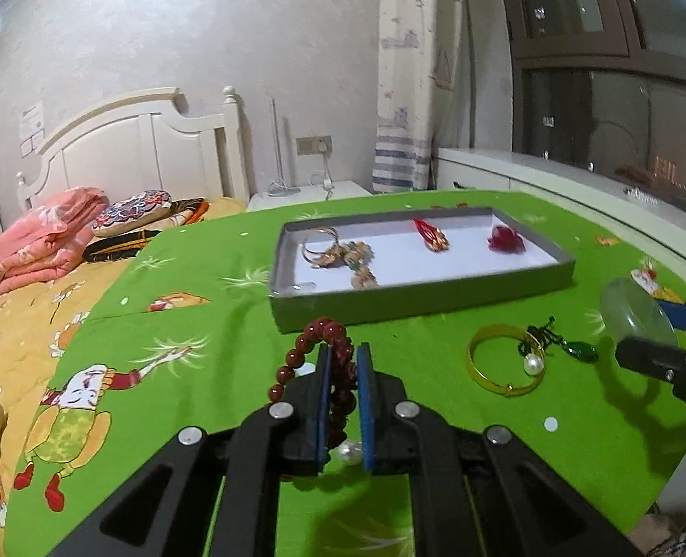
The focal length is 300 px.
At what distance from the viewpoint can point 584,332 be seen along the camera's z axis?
0.611 feet

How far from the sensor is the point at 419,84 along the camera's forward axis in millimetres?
860

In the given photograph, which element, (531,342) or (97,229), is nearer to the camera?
(531,342)

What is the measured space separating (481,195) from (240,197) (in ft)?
3.750

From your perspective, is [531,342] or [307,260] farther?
[307,260]

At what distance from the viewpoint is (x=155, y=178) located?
3.947ft

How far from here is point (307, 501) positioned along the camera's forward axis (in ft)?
0.364

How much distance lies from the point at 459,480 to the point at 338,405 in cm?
6.3

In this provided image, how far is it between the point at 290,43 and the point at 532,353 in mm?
1517

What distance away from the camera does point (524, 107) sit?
889 millimetres

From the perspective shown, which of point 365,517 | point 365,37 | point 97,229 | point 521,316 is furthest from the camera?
point 365,37

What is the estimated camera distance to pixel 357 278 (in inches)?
10.46

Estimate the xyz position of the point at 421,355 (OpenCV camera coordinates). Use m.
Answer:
(0.053, 0.052, 0.192)

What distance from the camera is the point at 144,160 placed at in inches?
44.99

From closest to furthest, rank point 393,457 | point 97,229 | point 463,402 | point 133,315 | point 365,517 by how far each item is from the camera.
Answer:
point 393,457, point 365,517, point 463,402, point 133,315, point 97,229

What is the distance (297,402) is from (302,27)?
61.76 inches

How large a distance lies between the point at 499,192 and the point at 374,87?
1032 millimetres

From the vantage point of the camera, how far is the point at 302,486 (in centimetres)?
11.9

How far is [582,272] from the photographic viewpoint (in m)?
0.266

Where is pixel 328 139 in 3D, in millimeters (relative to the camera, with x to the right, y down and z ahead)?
(-73, -684, 1348)

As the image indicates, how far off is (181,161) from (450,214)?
1.335 m

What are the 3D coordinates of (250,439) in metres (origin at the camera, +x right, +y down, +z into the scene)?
(-0.022, 0.039, 0.061)
